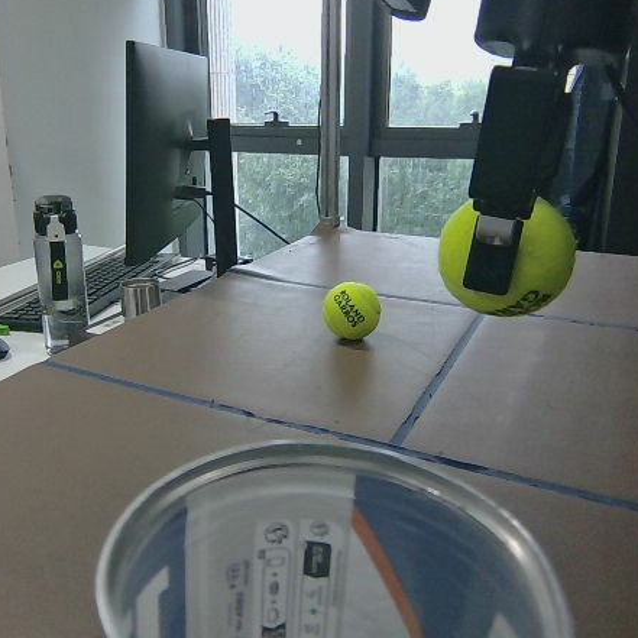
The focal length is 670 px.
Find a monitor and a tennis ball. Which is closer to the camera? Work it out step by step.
Monitor: pixel (168, 123), depth ≈ 108.4 cm
Tennis ball: pixel (352, 311), depth ≈ 76.2 cm
Depths: 76.2 < 108.4
Closer to the camera: tennis ball
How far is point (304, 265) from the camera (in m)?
1.126
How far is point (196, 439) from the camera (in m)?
0.571
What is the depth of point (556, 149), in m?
0.317
